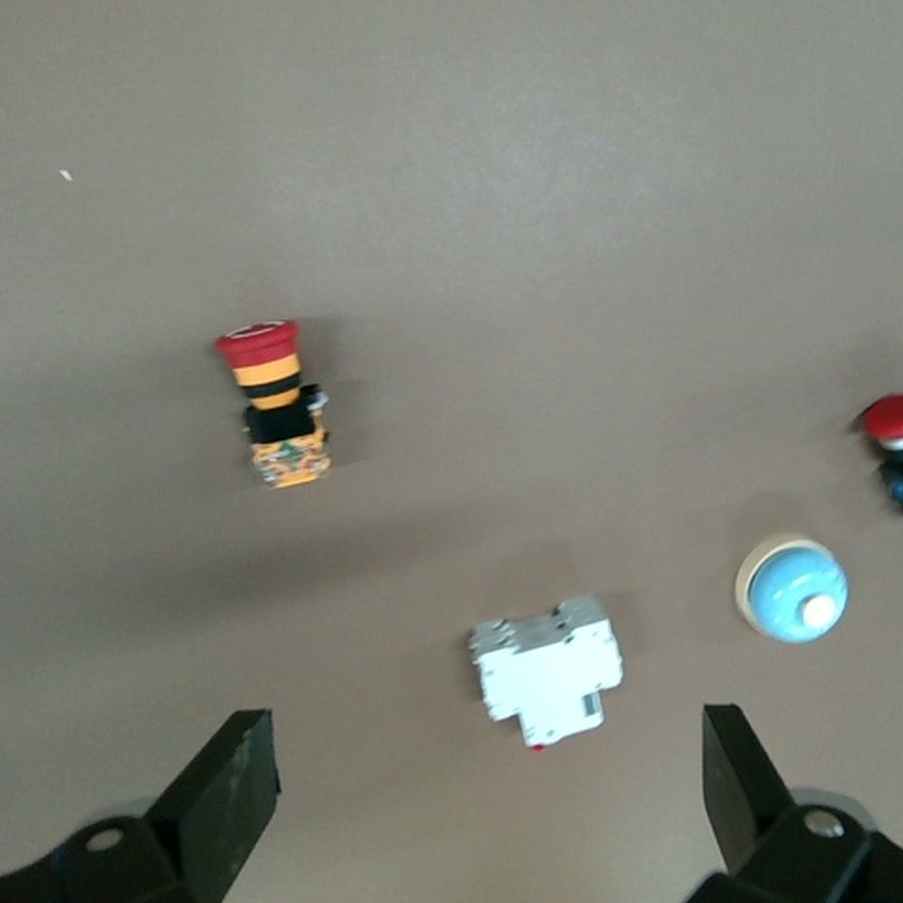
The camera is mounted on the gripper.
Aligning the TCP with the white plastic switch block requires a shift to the right.
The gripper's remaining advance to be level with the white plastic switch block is 23.3 cm.
